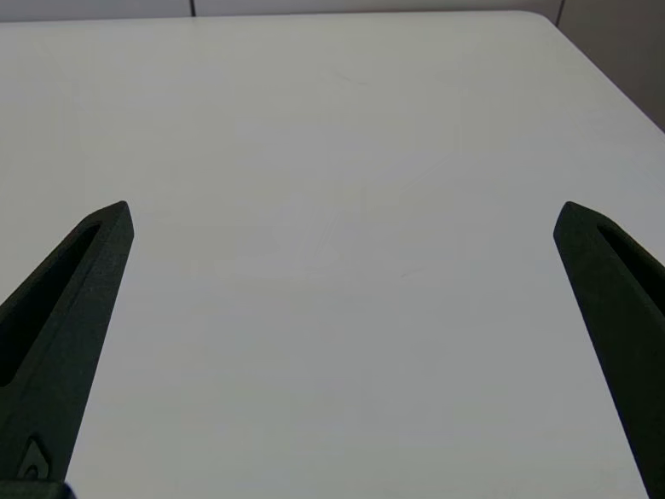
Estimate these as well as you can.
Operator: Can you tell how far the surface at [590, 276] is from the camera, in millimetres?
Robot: 118 mm
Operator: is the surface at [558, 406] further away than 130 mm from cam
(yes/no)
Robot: Yes
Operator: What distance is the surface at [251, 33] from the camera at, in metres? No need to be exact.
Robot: 0.59 m
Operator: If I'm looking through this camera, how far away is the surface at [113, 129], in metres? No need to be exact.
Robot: 0.44 m
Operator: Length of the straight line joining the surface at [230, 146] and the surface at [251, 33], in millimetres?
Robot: 221 mm
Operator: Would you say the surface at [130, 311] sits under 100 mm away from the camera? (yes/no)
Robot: No
